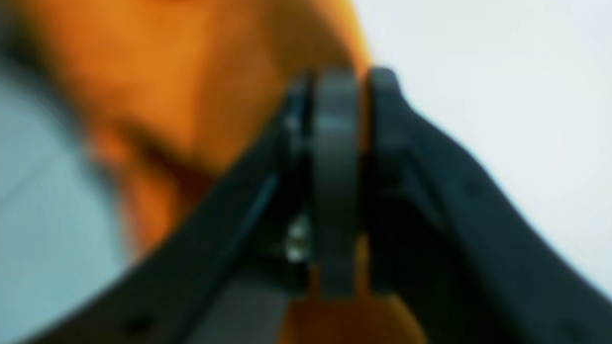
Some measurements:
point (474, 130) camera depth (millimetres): 276
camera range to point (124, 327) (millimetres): 61
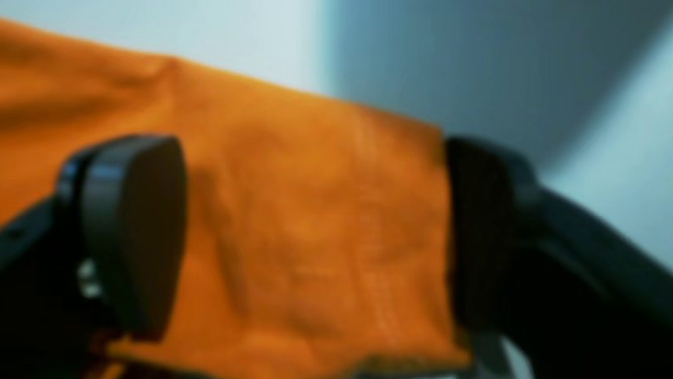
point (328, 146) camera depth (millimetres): 101
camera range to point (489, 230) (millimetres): 82
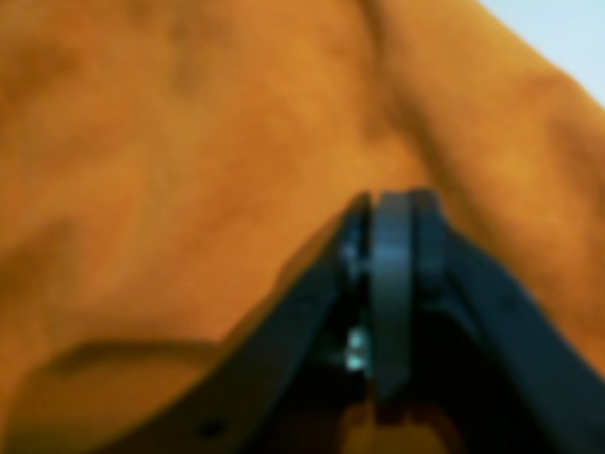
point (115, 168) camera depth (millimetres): 140
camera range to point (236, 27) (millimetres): 141
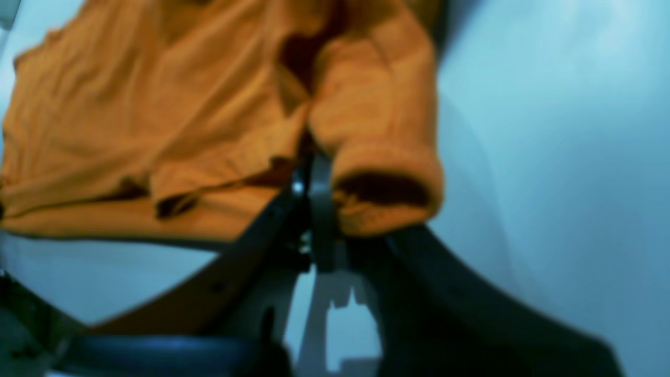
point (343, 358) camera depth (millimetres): 149
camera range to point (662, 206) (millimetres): 98
